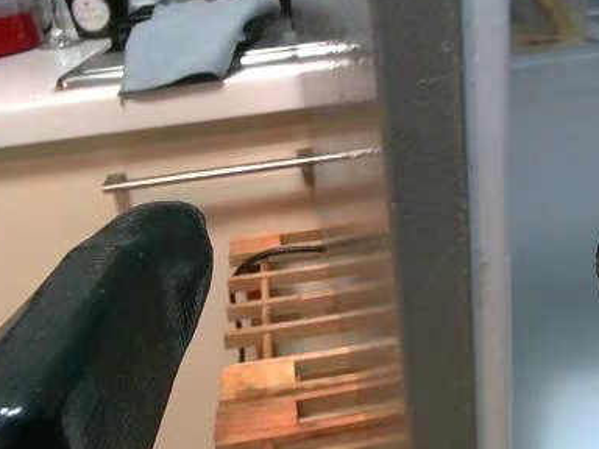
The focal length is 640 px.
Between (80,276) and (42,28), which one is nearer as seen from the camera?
(80,276)

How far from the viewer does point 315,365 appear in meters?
0.454

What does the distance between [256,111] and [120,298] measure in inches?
21.15

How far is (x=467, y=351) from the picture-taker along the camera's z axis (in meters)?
0.190

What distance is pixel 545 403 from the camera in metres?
0.318

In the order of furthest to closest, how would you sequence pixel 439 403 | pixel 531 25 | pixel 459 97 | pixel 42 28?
pixel 42 28
pixel 531 25
pixel 439 403
pixel 459 97

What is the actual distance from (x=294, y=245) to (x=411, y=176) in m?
0.473

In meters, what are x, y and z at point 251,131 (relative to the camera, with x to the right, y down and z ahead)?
(-0.045, -0.090, 0.613)

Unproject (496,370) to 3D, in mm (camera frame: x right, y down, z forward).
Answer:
(62, 46, 195)

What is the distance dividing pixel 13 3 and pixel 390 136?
0.925 meters

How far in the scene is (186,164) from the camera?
2.048ft

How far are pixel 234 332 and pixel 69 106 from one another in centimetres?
26.1

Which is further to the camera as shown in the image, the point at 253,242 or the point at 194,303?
the point at 253,242

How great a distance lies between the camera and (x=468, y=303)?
0.182 meters

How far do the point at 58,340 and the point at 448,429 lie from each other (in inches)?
6.54

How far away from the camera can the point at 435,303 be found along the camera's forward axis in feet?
0.593

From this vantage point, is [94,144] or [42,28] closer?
[94,144]

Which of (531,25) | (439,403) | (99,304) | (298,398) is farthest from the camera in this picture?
(298,398)

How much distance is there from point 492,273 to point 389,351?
0.053 meters

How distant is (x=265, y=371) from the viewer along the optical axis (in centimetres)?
45.1

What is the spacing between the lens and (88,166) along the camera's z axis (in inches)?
24.37

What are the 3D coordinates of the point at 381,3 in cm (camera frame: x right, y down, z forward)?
(1.9, -5.1, 14.2)

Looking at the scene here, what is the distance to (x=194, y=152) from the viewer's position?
61.8 centimetres
